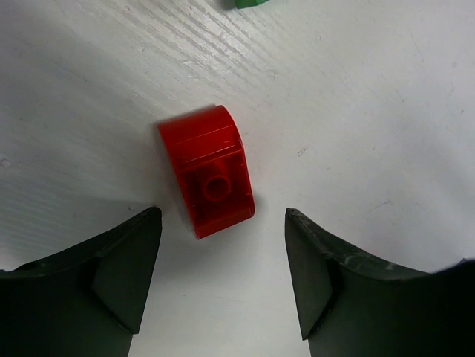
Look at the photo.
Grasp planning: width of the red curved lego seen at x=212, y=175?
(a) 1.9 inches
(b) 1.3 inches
b
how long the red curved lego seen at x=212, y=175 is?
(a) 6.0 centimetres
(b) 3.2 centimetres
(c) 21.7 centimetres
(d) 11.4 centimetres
a
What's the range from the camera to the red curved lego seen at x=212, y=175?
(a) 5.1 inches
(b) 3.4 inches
a
